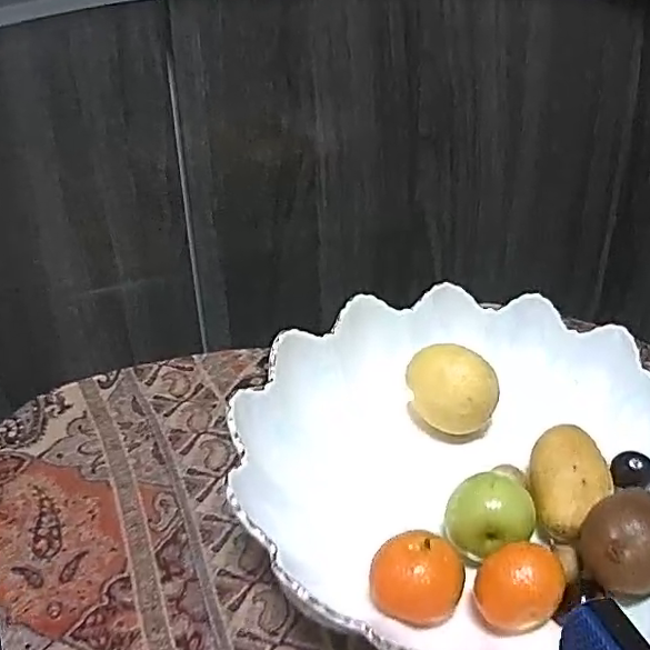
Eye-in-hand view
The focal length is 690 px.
Locate a yellow mango and estimate the distance from the camera (cm). (Use 'none' if it's out of view.)
Answer:
569,480, 35.0 cm
Locate a brown kiwi with one point. (Use 'none' if it's out of view.)
Answer:
632,541
Can the camera see the green apple right now?
Answer:
yep
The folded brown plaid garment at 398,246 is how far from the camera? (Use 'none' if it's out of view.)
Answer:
none
